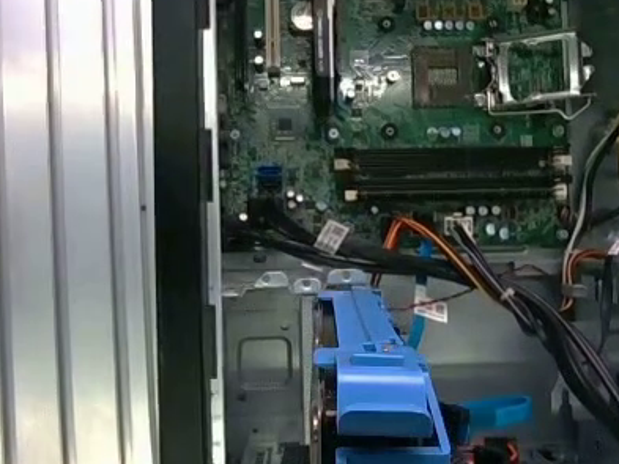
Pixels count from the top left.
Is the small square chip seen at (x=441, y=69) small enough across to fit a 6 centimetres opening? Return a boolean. True
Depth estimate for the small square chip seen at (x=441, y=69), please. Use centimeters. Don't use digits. Forty-three centimetres.
